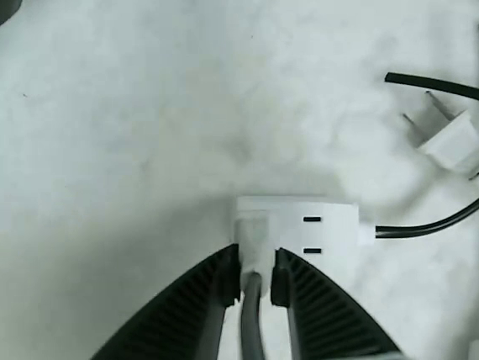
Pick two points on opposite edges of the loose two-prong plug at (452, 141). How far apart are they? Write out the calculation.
Actual span ≈ 2.3 cm
Opposite edges: (436, 163), (471, 118)
Span in pixels = √((471 - 436)² + (163 - 118)²) = 57 px
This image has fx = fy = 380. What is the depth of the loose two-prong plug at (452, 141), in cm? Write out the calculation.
Depth = focal length · actual span / span in pixels = 380 · 2.3 / 57 = 15.3 cm
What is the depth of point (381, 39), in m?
0.17
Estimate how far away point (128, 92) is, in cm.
16.3
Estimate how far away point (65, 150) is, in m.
0.16
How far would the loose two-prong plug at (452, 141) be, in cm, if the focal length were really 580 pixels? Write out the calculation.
Depth = focal length · actual span / span in pixels = 580 · 2.3 / 57 = 23.4 cm
